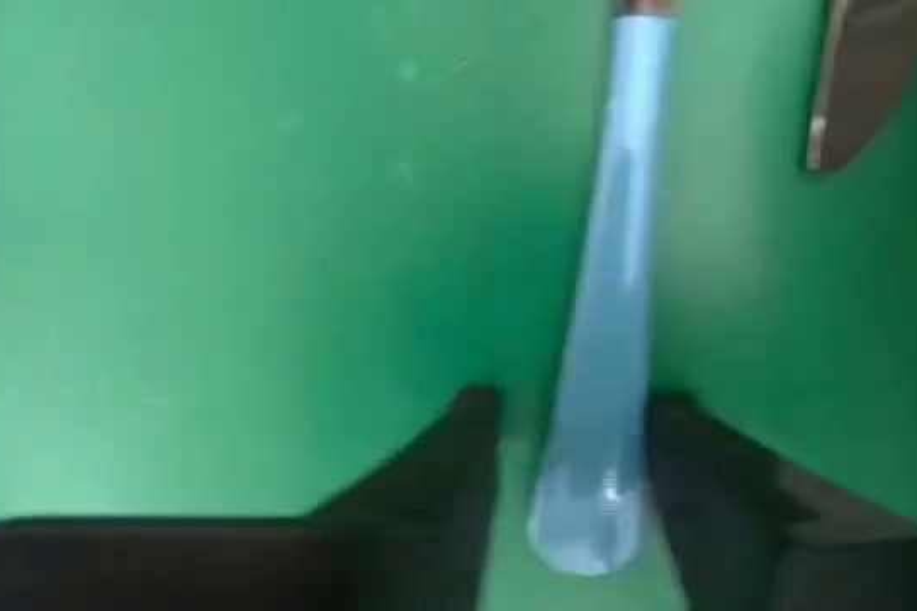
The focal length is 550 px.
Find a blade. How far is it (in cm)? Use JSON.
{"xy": [878, 41], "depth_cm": 8.4}
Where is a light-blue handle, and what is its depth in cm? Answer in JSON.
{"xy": [591, 486], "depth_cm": 9.5}
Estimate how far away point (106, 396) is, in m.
0.102
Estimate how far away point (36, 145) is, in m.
0.093
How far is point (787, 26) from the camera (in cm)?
8.6
